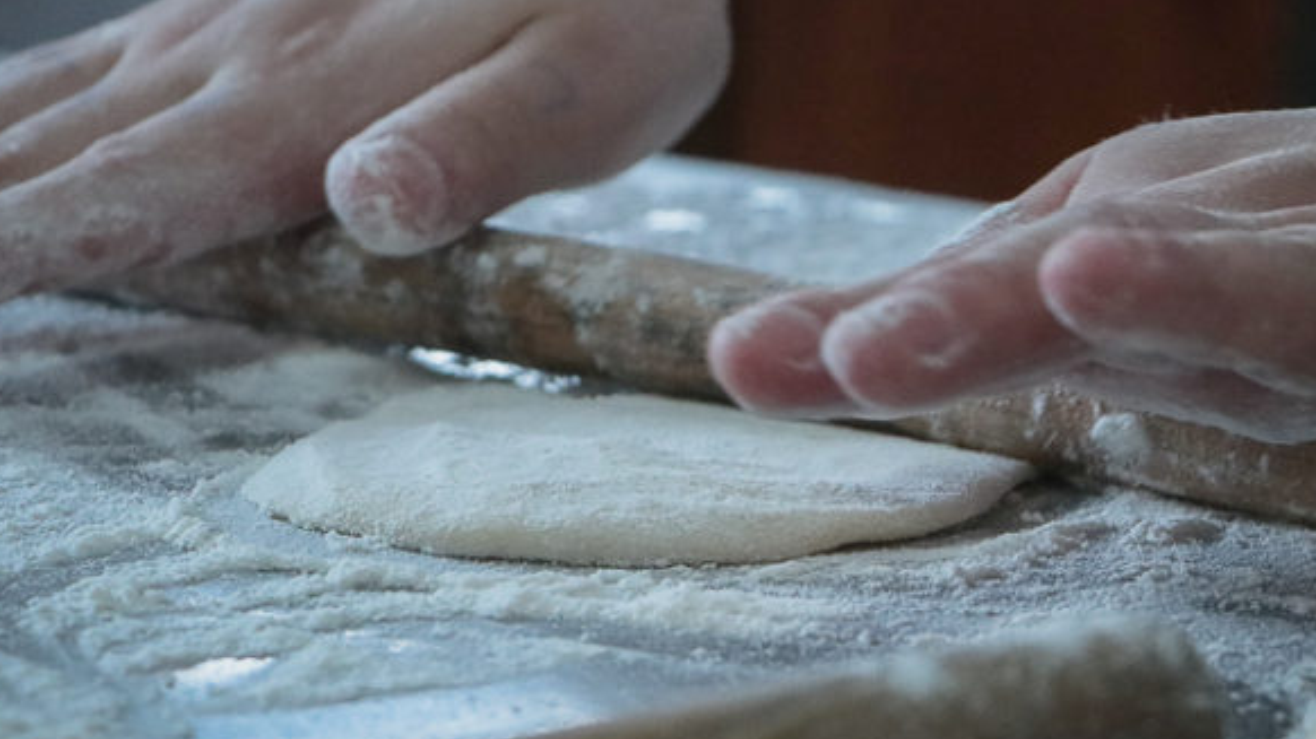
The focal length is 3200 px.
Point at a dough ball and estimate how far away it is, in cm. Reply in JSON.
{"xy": [618, 482], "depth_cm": 51.4}
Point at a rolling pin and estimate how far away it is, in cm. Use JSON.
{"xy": [1052, 430], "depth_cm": 53.0}
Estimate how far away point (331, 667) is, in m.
0.45
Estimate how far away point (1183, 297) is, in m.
0.45
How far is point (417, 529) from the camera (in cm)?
50.1
